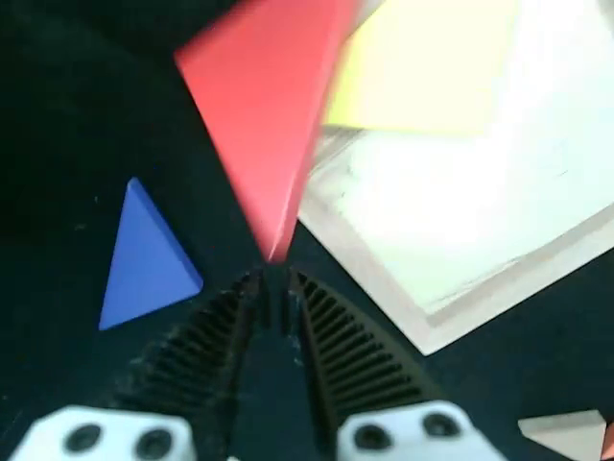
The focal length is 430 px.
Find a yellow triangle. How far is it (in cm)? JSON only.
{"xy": [420, 69], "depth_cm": 13.5}
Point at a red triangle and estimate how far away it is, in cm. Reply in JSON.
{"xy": [256, 71], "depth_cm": 13.2}
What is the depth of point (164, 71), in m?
0.14
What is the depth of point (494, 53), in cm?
13.2
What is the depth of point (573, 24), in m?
0.13
